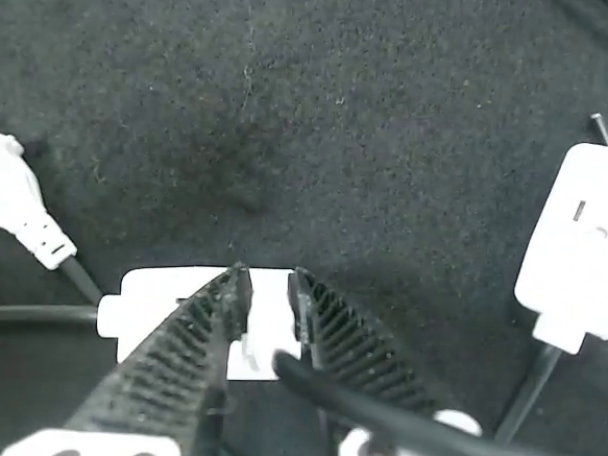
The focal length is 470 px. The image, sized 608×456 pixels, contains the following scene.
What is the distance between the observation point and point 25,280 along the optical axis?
140 millimetres

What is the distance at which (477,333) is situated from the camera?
14.4cm

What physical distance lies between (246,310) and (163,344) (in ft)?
0.081

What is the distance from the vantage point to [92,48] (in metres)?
0.139

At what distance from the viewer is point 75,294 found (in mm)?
141

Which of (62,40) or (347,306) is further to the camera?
(62,40)

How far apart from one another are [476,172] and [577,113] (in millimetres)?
35

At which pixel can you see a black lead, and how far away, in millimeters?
[373, 404], 83 millimeters

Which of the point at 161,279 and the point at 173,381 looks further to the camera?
the point at 161,279

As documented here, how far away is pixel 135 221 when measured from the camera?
0.461 ft

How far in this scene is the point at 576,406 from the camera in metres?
0.145

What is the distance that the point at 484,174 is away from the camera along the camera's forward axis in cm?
14.3

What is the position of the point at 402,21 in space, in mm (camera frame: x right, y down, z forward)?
(29, -62, 141)

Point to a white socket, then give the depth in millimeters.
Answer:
(145, 306), 133 millimeters

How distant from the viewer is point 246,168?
0.141m

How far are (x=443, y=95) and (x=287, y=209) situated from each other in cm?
5.8

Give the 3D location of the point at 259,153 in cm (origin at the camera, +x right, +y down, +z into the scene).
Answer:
(-1.3, -2.2, 14.1)

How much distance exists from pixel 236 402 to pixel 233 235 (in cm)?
5.0
